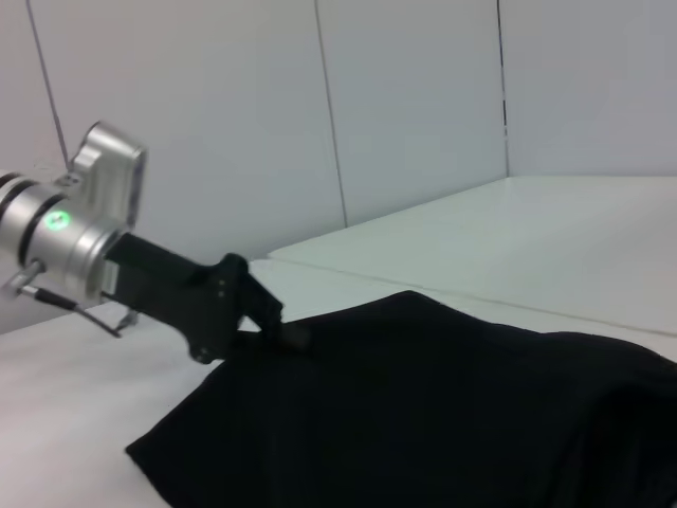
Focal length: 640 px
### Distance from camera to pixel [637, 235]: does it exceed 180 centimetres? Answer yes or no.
no

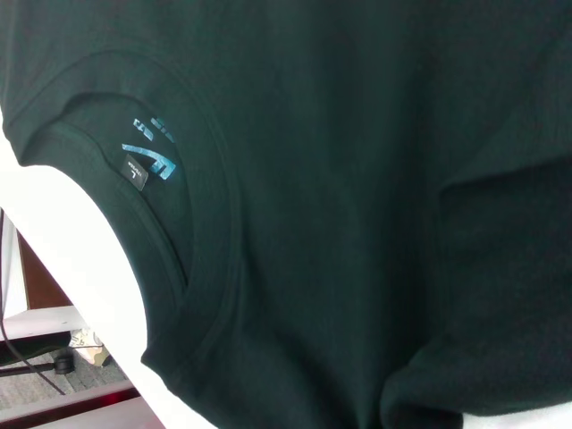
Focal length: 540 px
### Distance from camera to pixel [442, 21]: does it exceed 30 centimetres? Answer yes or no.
no

